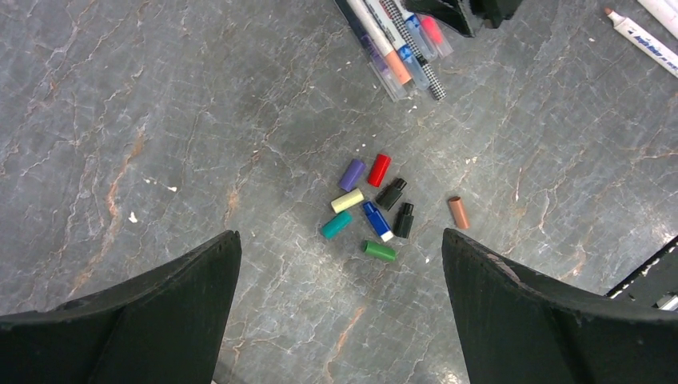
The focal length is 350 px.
the marker near (636, 35) horizontal side vs hand	right
TCP approach distance the green cap near (380, 251) (cm)	9
jaw tip to the brown cap near (460, 216) distance (cm)	22
left or right from the jaws to the green cap near (380, 251)	right
approach-axis distance from the fingertips to the marker near (636, 35) (cm)	24
